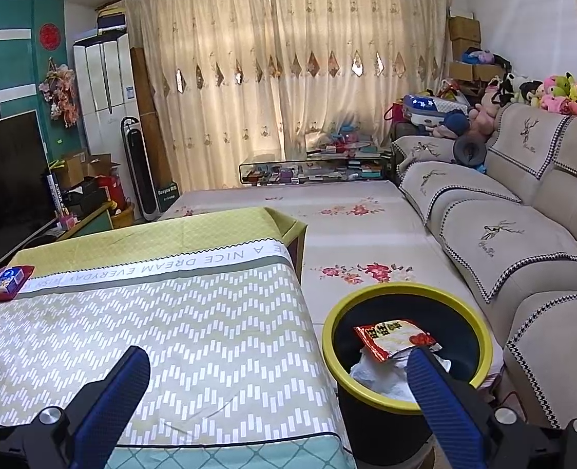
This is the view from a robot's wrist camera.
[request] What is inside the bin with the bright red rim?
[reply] The bin's rim is actually yellow, and it holds a red snack wrapper and some crumpled white material.
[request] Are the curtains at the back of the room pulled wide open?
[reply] No, the curtains are drawn closed.
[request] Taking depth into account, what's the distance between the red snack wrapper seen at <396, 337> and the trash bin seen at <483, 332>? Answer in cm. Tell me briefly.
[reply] Just about 12 centimeters.
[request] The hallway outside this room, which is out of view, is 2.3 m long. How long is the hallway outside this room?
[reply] 2.3 m
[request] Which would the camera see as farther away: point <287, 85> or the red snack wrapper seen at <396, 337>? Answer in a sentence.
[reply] Point <287, 85> sits farther back.
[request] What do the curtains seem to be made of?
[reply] They seem to be made of fabric.
